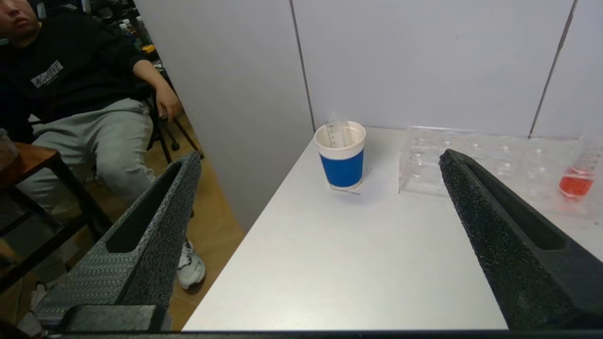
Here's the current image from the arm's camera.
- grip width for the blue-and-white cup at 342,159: 6.6 cm.
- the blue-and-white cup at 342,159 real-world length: 11.1 cm.
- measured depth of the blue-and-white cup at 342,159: 46.1 cm.
